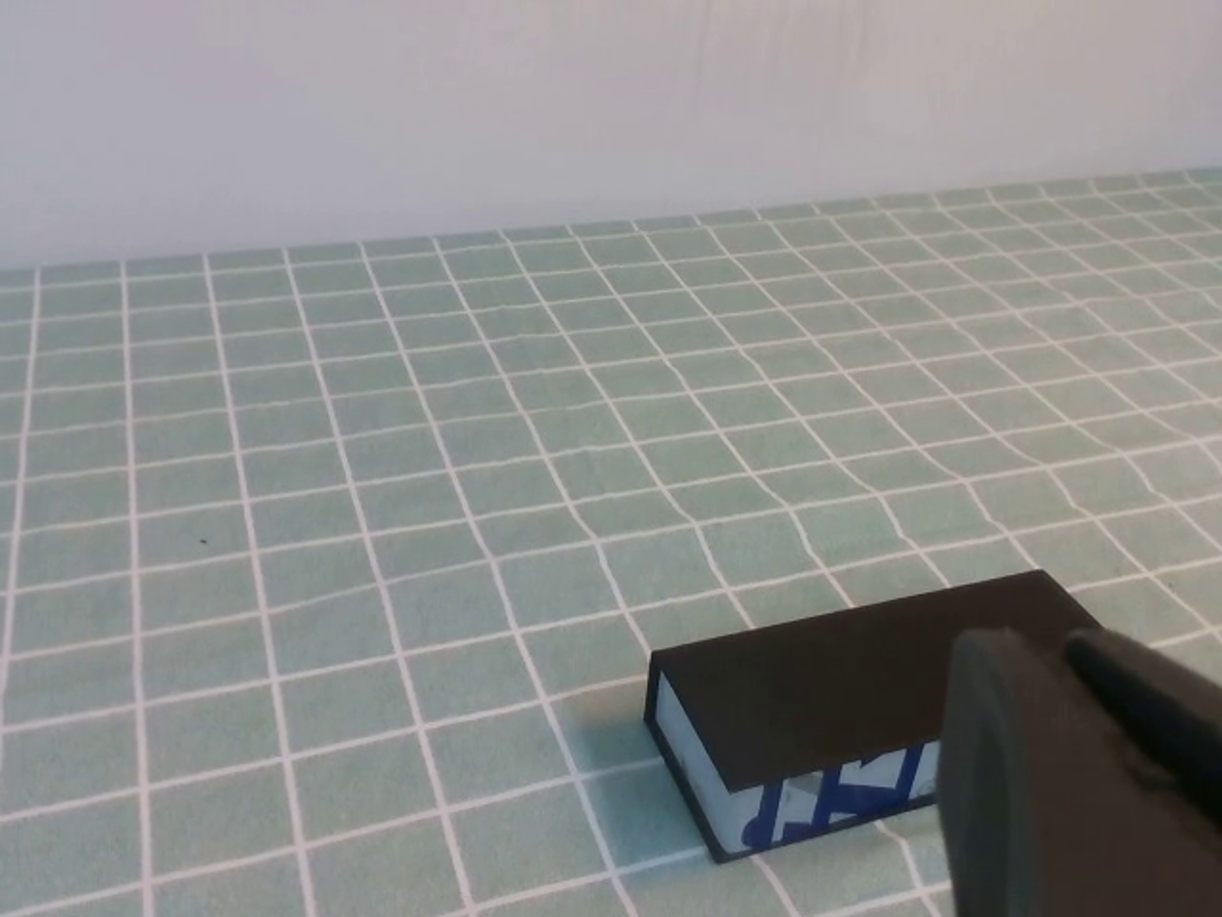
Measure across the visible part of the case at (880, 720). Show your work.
Physical size ≈ 7.4 cm
Edges: (856, 608), (901, 811)
Apparent size = √((901 − 856)² + (811 − 608)²) = 208 px
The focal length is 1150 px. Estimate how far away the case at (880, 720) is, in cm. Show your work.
Distance = focal length × physical size / apparent size = 1150 × 7.4 / 208 = 40.9 cm
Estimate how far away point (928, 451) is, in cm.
59.5
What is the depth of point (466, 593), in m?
0.493
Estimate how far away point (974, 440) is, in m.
0.605
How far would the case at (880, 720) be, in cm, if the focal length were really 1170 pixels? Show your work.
Distance = focal length × physical size / apparent size = 1170 × 7.4 / 208 = 41.6 cm
